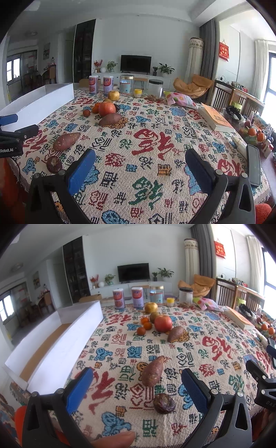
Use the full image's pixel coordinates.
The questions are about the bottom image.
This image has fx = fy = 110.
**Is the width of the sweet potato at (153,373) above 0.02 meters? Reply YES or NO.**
YES

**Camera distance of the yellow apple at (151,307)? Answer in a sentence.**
The yellow apple at (151,307) lies at roughly 0.504 meters from the camera.

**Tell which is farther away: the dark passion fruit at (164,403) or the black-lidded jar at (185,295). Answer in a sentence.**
For the dark passion fruit at (164,403) versus the black-lidded jar at (185,295), the deeper object is the black-lidded jar.

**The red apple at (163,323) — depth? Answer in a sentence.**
The range from the camera to the red apple at (163,323) is 0.355 meters.

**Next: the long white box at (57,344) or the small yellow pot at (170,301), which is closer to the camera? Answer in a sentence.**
When the long white box at (57,344) and the small yellow pot at (170,301) are compared by distance to the camera, the closer is the long white box.

